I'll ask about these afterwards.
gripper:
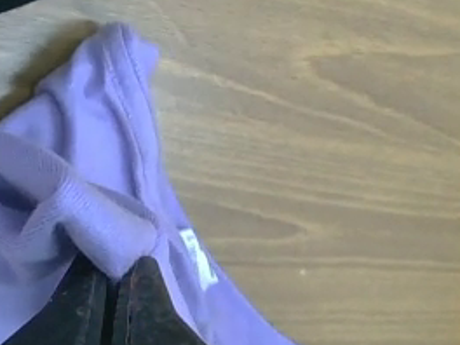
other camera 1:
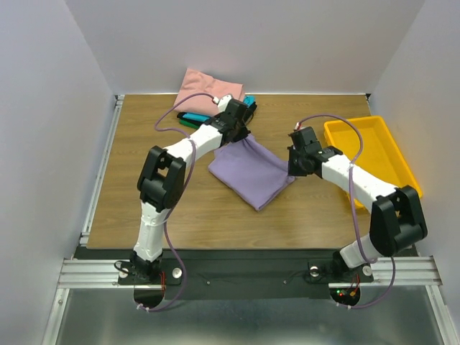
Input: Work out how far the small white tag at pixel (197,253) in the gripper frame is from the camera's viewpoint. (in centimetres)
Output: 25.8 centimetres
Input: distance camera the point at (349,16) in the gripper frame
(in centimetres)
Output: 30.5 centimetres
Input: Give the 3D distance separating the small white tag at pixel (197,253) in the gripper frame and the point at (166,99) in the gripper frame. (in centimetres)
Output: 5.9 centimetres
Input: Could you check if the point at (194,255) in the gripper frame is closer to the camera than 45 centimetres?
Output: yes
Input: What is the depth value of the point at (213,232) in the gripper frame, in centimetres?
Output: 28.1 centimetres
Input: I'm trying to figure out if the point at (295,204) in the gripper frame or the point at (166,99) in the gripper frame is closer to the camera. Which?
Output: the point at (166,99) in the gripper frame
